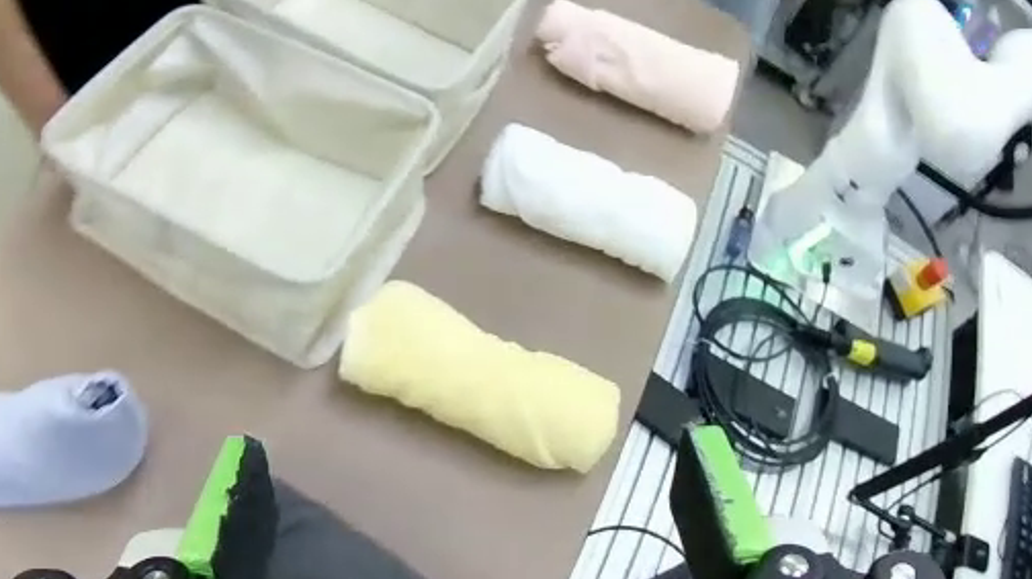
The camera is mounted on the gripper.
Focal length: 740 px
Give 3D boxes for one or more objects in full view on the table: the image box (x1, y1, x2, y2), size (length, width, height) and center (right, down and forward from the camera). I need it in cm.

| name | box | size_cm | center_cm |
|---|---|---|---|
| yellow rolled towel | [340, 280, 620, 473] | [22.3, 8.6, 7.4] | [-3.2, 8.3, 60.1] |
| white rolled towel | [481, 125, 698, 282] | [21.0, 7.5, 7.9] | [6.6, -7.3, 72.0] |

